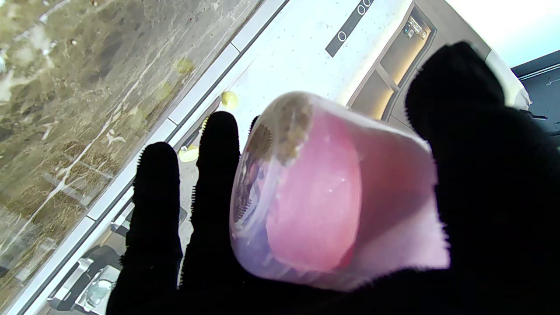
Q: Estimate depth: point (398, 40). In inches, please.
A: approx. 31.2 inches
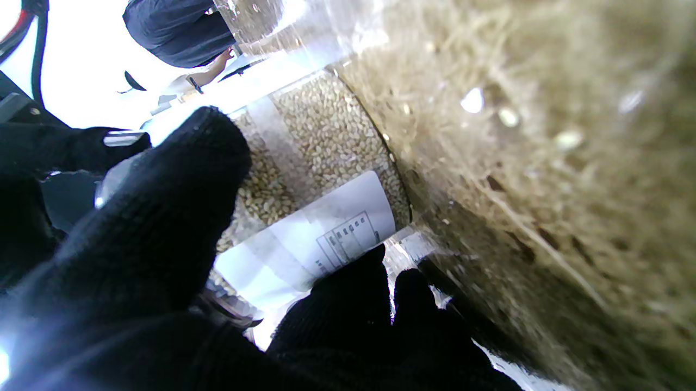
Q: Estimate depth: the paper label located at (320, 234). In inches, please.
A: approx. 4.1 inches
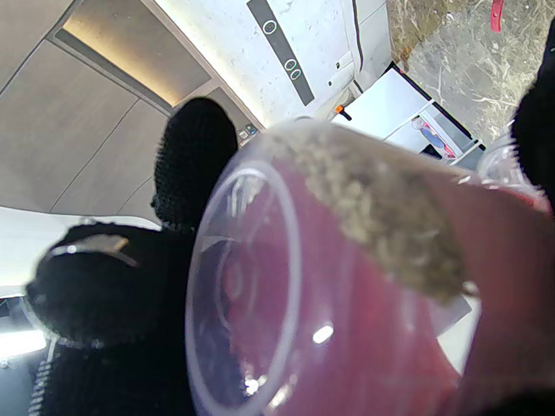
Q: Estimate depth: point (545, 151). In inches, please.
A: approx. 2.4 inches
